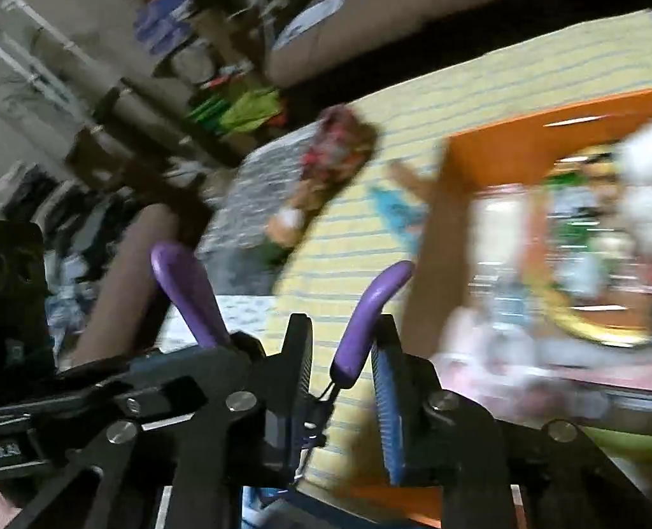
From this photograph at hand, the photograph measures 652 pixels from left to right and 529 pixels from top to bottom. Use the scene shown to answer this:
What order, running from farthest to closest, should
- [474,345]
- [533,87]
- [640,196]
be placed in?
[533,87] → [474,345] → [640,196]

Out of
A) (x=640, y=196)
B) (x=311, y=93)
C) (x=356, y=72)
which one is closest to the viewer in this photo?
(x=640, y=196)

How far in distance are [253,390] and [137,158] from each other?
4.349 feet

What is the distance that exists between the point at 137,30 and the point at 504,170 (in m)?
2.22

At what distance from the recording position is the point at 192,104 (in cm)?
199.5

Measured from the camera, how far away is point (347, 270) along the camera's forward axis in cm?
46.6

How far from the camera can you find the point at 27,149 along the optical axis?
52.95 inches

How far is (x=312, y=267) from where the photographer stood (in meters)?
0.51

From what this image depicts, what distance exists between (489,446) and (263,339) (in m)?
0.46

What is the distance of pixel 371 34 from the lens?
3.185 feet

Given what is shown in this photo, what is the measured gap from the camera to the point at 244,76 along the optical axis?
1433 millimetres

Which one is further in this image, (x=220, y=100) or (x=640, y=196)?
(x=220, y=100)

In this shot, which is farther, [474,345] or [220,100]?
[220,100]

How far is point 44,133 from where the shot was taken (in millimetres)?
1399

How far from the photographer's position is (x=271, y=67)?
1.25 metres

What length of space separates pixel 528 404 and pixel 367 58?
1.09 meters

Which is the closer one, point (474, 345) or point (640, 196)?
point (640, 196)

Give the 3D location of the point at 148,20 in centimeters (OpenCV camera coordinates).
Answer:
(-98.3, -129.1, 167.0)

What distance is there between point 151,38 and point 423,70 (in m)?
1.60

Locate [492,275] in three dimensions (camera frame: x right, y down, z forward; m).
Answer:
(0.134, 0.011, 0.298)

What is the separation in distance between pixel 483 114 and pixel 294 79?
0.95 metres

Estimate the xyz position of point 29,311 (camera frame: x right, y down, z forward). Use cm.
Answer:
(-14.7, 2.7, 15.4)

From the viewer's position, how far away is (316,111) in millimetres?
1347
